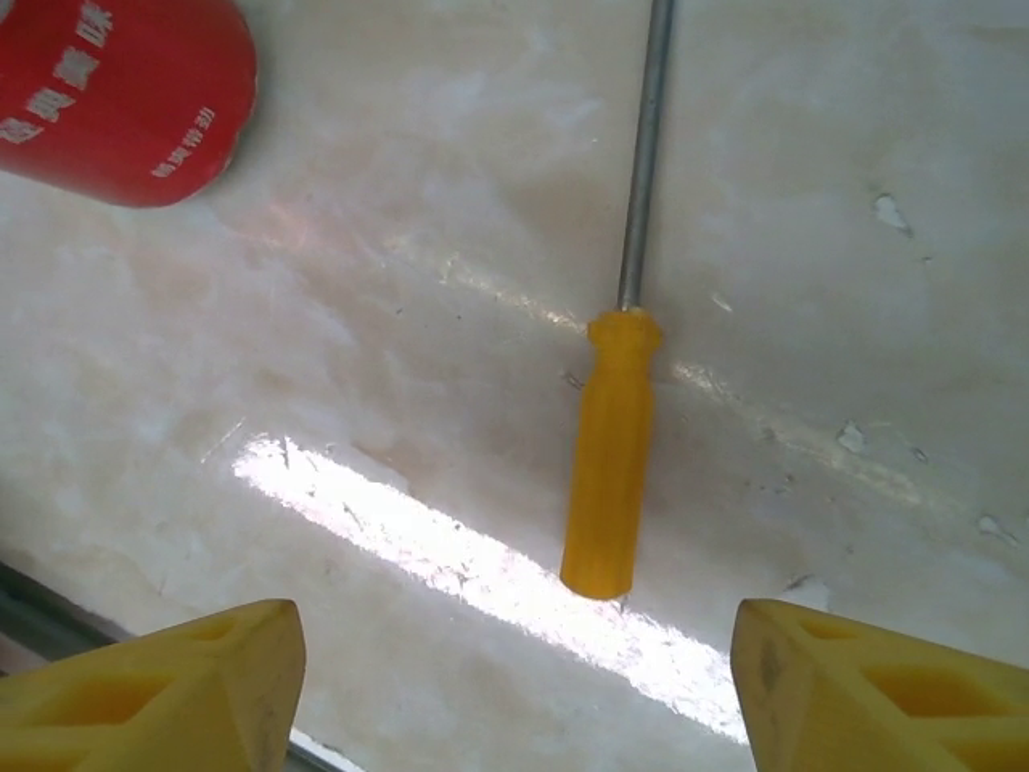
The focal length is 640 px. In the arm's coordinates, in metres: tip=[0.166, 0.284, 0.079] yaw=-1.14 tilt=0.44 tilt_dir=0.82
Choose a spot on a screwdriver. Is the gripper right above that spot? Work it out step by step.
Screwdriver: pixel (610, 459)
Where the gripper would land: (560, 527)
Offset right in the image ≈ 0.011 m
Offset up in the image ≈ 0.017 m
Image right, in the arm's axes = (cos(yaw), sin(yaw)) = (cos(-1.14), sin(-1.14)) = (0.418, -0.909)
Image up, in the arm's axes = (-sin(yaw), cos(yaw)) = (0.909, 0.418)
Move = offset right × image right + offset up × image up = 0.011 × (0.418, -0.909) + 0.017 × (0.909, 0.418) = (0.020, -0.003) m
Target = tip + move = (0.166, 0.284) + (0.020, -0.003) = (0.186, 0.281) m
Distance to move = √(0.020² + (-0.003)²) = 0.02022 m
Lined up (within 0.02 m)? 0.02022 ≥ 0.02, so no
